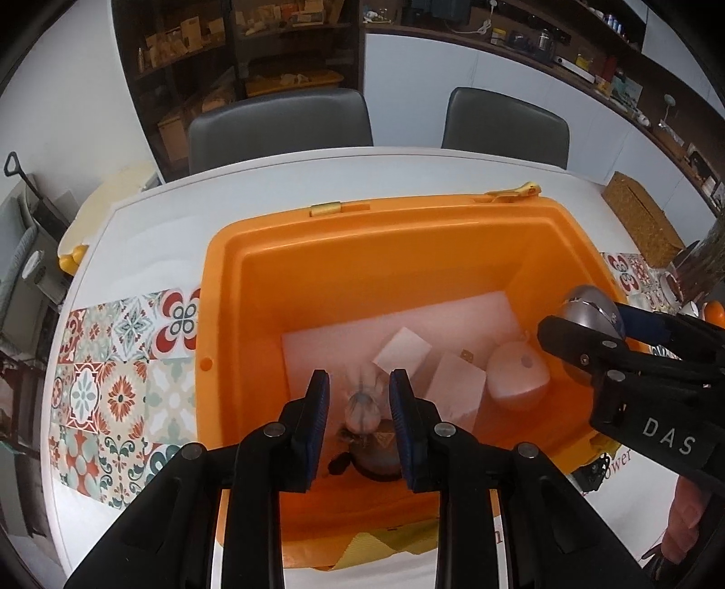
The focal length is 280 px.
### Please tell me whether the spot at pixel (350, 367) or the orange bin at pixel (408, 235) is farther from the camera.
the spot at pixel (350, 367)

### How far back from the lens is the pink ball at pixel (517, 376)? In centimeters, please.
21.7cm

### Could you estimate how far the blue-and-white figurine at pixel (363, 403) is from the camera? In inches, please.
8.4in

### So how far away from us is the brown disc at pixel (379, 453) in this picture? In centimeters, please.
19.1cm

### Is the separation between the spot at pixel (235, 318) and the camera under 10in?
yes

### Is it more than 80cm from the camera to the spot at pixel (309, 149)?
no

